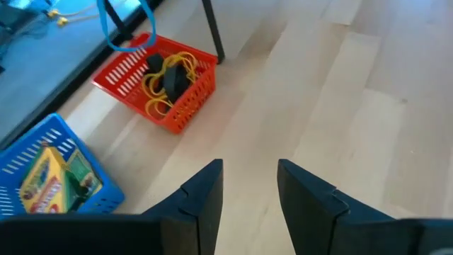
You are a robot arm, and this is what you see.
In the approach direction, what's the distance between the fingertips and the blue basket at column 52, row 131?
A: 18.6 centimetres
B: 9.1 centimetres
-> A
Work out how far the gripper fingertips are from the red basket at column 118, row 78.
A: 45.4 centimetres
B: 31.1 centimetres
C: 14.6 centimetres
D: 21.3 centimetres
-> B
left or right for the blue basket at column 52, row 131
A: right
B: left
-> B
